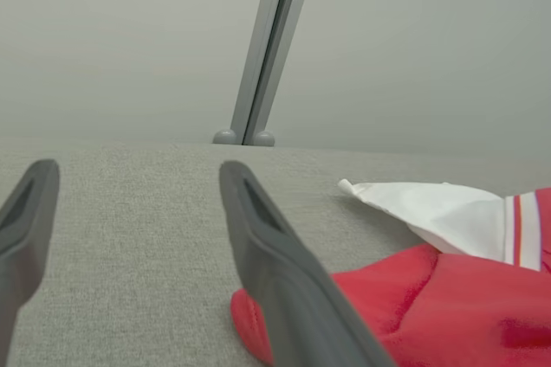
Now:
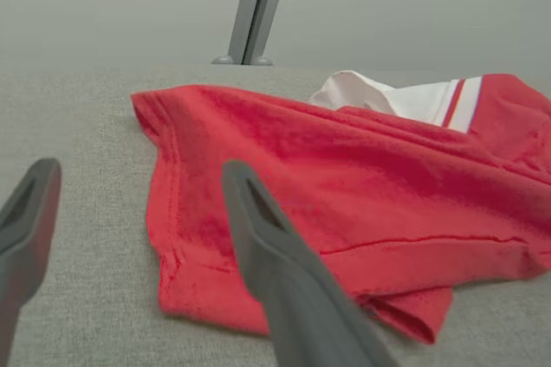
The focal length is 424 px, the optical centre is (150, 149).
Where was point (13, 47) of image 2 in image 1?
[19, 117]
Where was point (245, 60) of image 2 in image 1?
[247, 138]
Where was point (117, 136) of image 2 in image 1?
[128, 227]
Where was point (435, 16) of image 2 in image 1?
[429, 98]
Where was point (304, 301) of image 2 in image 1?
on the gripper
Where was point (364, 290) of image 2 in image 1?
out of view
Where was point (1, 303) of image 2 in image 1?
on the gripper
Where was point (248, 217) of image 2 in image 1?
on the gripper
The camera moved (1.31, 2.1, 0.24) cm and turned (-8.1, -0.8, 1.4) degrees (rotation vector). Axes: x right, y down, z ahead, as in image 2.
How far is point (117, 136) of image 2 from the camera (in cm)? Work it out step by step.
Match in image 1: (128, 227)
Lens distortion: small
With the camera's turn undone = (128, 227) rotated by (8.1, 0.8, -1.4) degrees = (135, 167)
Parallax in y = 167 - 136 = 31 px
Pixels from centre = 167 - 149 = 18 px
Depth = (focal length × move down - pixels from centre × move ahead) / parallax = (424 × 2.1 - 18 × 0.24) / 31 = (890.4 - 4.32) / 31 = 886.08 / 31 = 28.6 cm
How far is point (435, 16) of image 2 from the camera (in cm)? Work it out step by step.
Match in image 1: (429, 98)
Lens distortion: too large to triangulate
Depth ≈ 70.4 cm
